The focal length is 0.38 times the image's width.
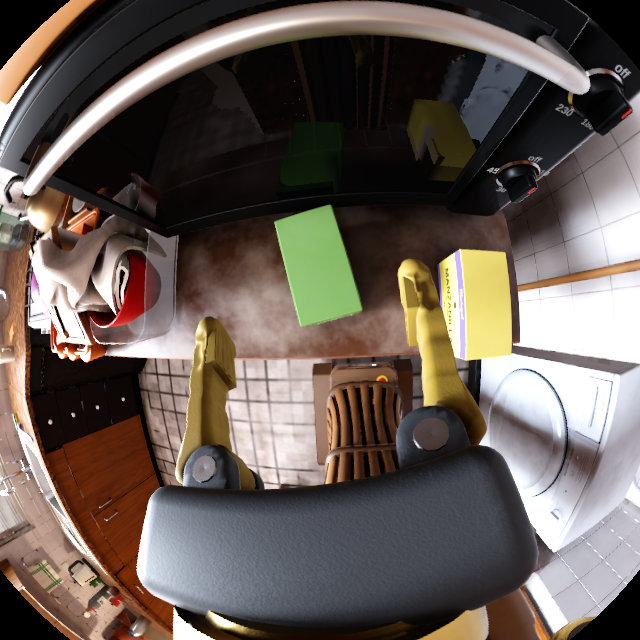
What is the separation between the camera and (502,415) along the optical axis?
0.76 m

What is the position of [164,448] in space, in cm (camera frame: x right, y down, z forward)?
(-112.6, 93.0, 135.0)

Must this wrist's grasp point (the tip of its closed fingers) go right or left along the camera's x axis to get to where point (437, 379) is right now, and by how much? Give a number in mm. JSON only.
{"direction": "right", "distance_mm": 41}

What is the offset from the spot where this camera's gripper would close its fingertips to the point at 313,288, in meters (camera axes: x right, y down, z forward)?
(0.000, -0.022, 0.089)

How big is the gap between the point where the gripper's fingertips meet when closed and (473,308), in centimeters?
17.0

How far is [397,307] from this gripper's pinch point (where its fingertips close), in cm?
17.8

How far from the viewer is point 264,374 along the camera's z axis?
4.116ft

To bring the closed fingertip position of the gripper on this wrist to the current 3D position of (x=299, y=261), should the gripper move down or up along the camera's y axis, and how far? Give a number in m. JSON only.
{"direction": "up", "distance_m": 0.049}

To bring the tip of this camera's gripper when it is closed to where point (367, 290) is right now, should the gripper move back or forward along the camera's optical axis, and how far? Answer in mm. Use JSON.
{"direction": "forward", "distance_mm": 152}

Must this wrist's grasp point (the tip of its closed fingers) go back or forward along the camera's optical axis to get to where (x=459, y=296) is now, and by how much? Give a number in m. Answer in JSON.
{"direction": "forward", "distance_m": 0.083}

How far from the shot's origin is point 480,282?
0.20 meters

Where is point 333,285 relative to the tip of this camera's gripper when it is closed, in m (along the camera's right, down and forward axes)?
(0.018, -0.025, 0.087)

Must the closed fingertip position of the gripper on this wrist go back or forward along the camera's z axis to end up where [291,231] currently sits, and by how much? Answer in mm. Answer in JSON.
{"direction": "forward", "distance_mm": 92}

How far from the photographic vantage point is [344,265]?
0.726 ft

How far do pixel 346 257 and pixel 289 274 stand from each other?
2.20 inches

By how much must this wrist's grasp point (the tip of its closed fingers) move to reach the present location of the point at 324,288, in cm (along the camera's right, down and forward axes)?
(1.0, -2.2, 8.8)

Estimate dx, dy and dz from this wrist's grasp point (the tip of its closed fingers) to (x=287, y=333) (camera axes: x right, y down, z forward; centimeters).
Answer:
(-3.4, 2.3, 16.4)

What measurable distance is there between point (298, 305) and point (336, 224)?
86 millimetres

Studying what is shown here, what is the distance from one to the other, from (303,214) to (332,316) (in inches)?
4.14

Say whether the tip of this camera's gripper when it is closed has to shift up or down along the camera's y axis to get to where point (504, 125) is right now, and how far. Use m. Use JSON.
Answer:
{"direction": "up", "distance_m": 0.119}
